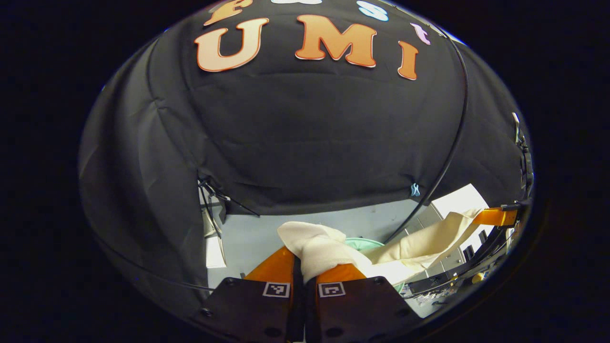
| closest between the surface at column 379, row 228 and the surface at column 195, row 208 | The surface at column 195, row 208. |
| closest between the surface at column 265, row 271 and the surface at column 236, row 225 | The surface at column 265, row 271. |
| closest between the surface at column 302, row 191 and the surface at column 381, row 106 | The surface at column 381, row 106. |
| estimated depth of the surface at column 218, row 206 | 1086 mm. |
